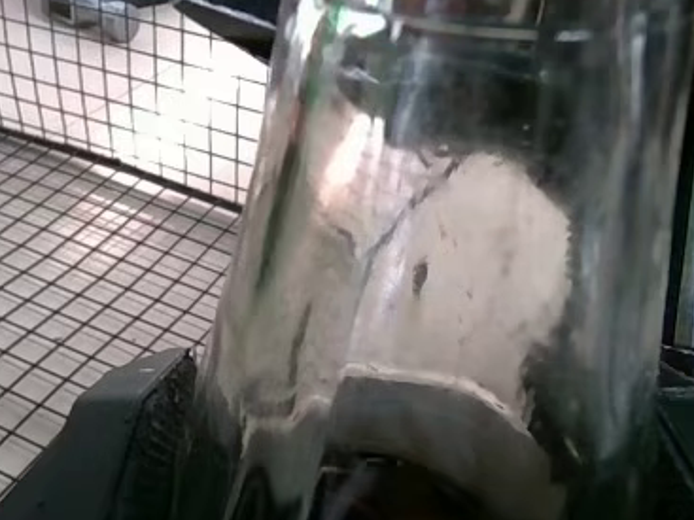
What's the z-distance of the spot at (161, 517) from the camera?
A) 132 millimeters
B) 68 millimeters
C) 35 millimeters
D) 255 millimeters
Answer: B)
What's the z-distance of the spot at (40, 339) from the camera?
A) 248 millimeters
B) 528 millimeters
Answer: A)
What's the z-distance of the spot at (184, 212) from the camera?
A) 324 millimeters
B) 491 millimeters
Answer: A)
